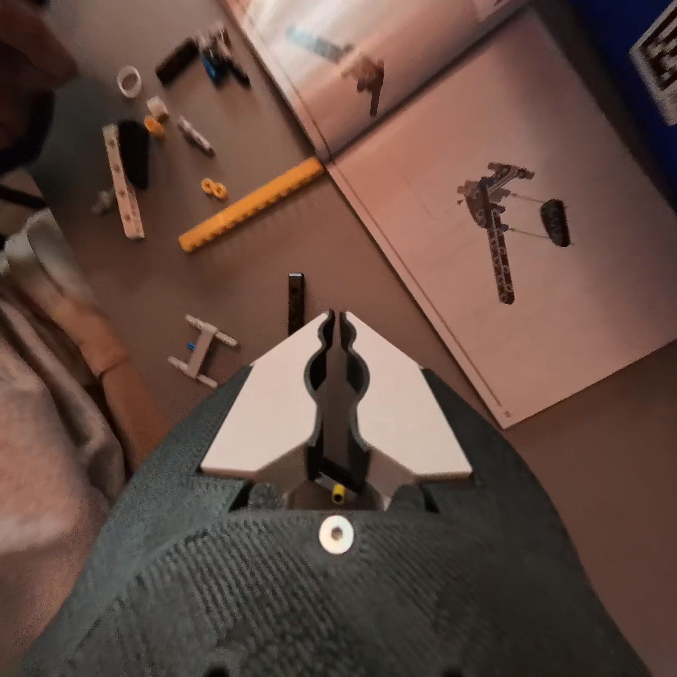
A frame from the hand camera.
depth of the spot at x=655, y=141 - 13.9 cm
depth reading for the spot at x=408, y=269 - 16.5 cm
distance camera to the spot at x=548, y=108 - 14.7 cm
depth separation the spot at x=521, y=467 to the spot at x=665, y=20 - 4.8 cm
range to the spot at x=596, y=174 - 14.6 cm
